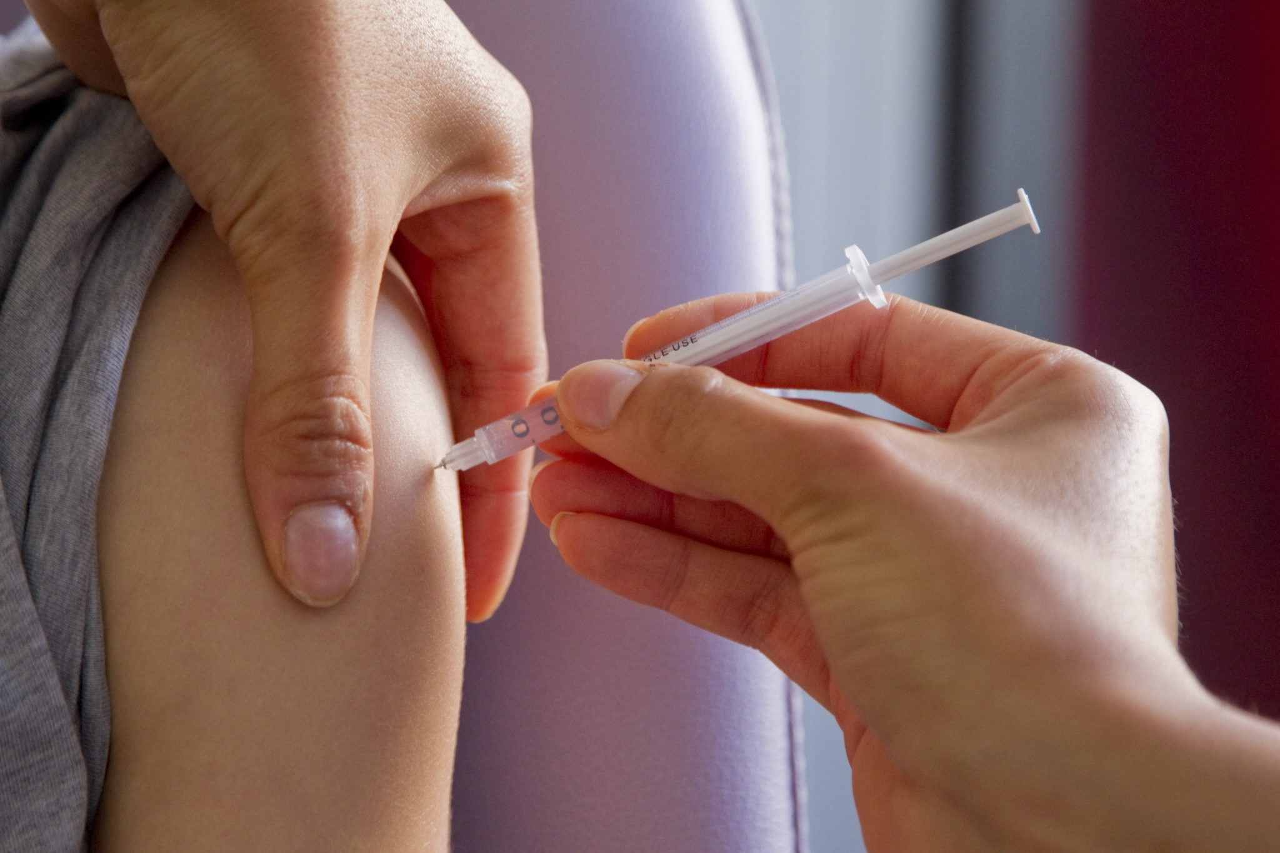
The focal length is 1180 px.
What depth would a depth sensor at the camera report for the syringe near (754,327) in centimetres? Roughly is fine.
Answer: 20 centimeters
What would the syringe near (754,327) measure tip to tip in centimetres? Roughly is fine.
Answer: 11 centimeters
